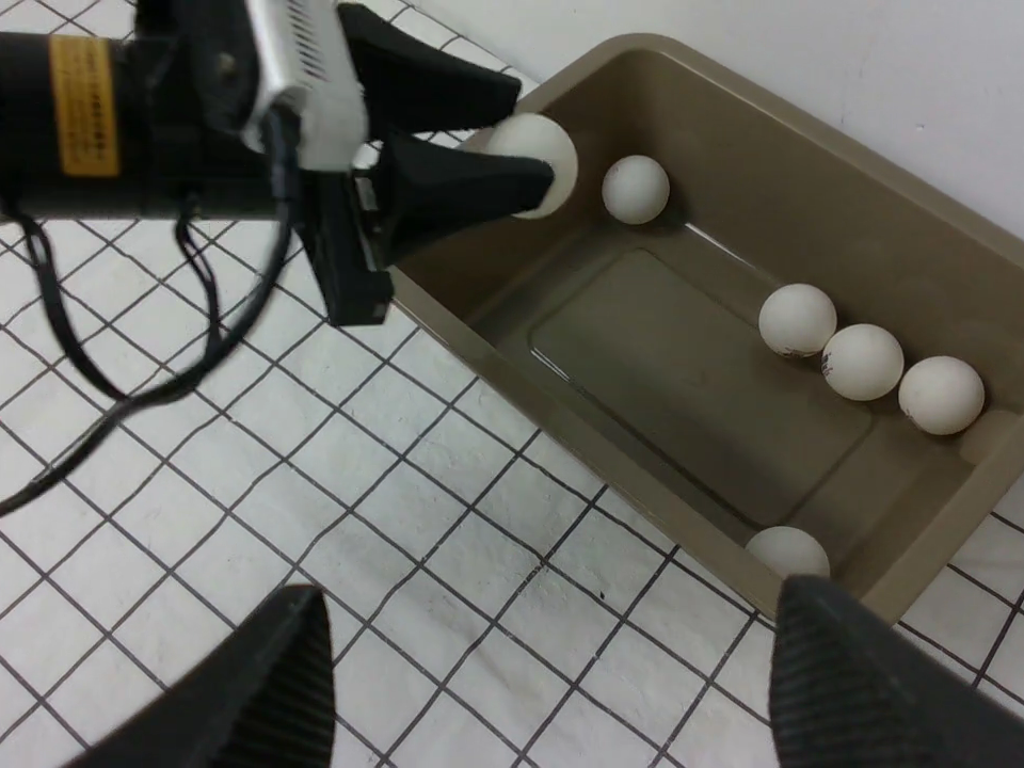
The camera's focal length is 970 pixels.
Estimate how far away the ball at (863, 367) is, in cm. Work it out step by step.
Actual size ≈ 3.9 cm
Edge pixels: (863, 324), (863, 400)
Size in the image = 400 - 324 = 76 px
Distance = focal length · actual size / size in the image = 970 · 3.9 / 76 = 49.8 cm
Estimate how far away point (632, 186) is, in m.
0.558
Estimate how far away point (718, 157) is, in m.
0.548
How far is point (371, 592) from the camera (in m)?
0.470
